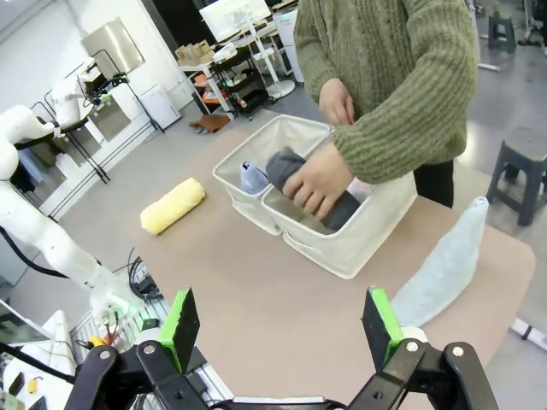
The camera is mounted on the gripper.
With image x growing to the right, if the target is the yellow roll and the gripper is at the pale grey-blue cone, is the error (target x minus gripper x) positive or negative?

negative

Sliding the pale grey-blue cone away from the yellow roll? Push it left or right, as the camera sees it?

right

Moving straight at a fixed speed, which of the pale grey-blue cone or the yellow roll would take the camera fewer seconds to touch?

the pale grey-blue cone

If a photographer sorted just the yellow roll and the pale grey-blue cone into near and far layers, would the pale grey-blue cone go in the background or the foreground?

the foreground

